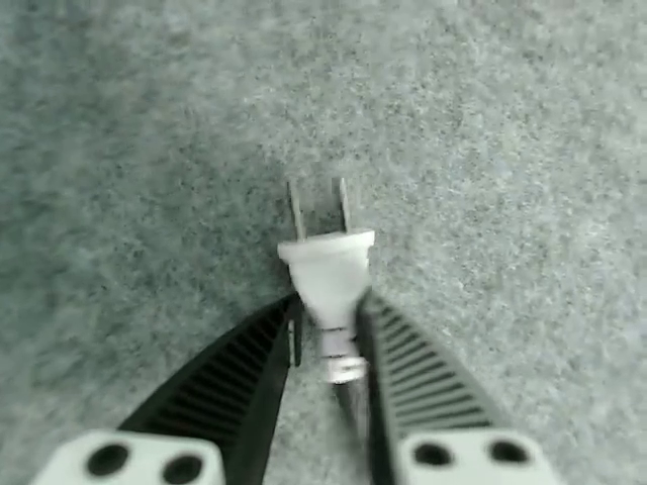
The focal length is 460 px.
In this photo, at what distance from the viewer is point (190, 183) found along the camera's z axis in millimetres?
106

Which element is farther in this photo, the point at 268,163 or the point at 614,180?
the point at 614,180

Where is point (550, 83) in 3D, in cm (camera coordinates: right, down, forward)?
(6.3, -4.4, 12.8)

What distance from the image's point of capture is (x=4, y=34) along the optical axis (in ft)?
0.326

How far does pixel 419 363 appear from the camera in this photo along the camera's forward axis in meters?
0.095

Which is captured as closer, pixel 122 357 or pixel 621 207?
pixel 122 357

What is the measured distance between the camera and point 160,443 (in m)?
0.075

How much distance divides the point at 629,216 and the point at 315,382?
0.101 meters

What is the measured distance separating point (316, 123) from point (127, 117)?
4.4 centimetres

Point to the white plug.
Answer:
[330,259]

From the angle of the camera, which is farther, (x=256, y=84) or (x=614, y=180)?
(x=614, y=180)

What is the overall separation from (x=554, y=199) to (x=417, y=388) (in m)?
0.072

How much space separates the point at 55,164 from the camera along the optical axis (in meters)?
0.100

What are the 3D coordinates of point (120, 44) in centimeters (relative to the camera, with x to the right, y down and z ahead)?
(-4.6, -4.5, 10.4)

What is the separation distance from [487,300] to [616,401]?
0.048 m

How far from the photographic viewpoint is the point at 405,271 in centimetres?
11.6

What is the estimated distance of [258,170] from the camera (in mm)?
109

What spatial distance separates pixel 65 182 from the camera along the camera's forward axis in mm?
100
